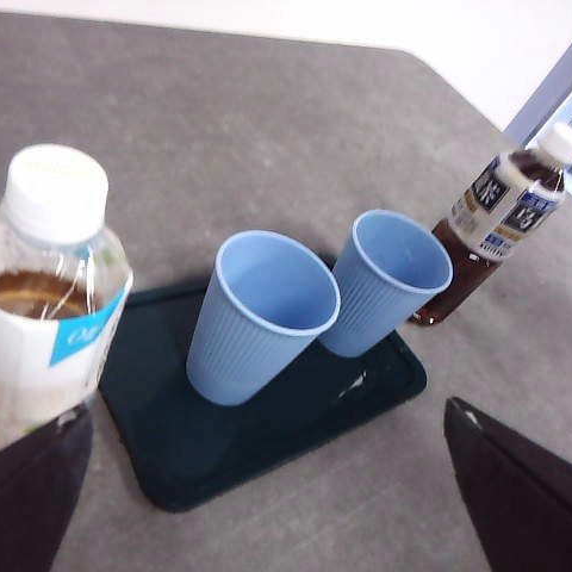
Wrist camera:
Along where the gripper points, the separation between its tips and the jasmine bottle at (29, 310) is 0.06 m.
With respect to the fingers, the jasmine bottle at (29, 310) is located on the left.
